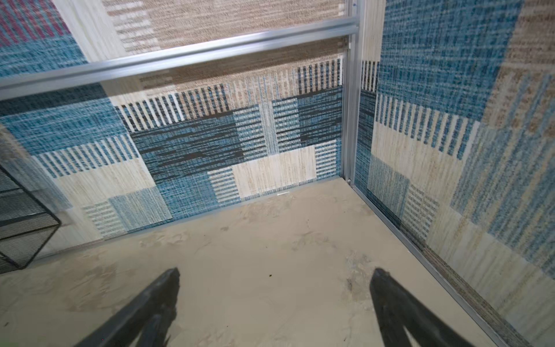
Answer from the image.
Q1. depth of the spot at (83, 224)
Report lengths in mm. Leave out the unit.
A1. 545

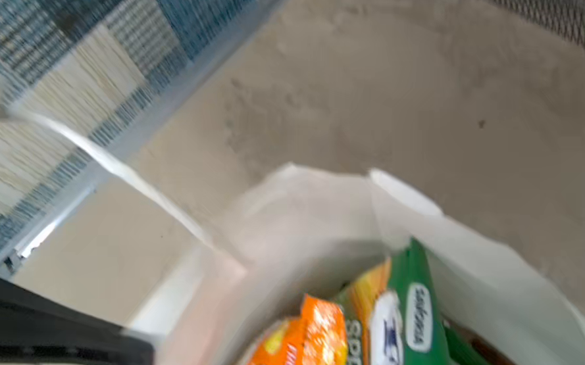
Q2. depth of the spot at (242, 244)
Report lengths in mm. Leave out the unit.
A2. 193

